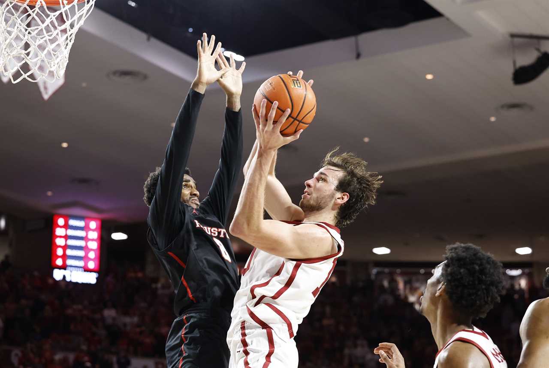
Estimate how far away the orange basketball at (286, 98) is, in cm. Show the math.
Edge pixels: (264, 81), (310, 123)
Actual size: about 26.7 cm
Size in the image = sqrt((310 - 264)^2 + (123 - 81)^2) = 62 px
Focal length: about 680 px
Distance = focal length * actual size / size in the image = 680 * 26.7 / 62 = 292.8 cm
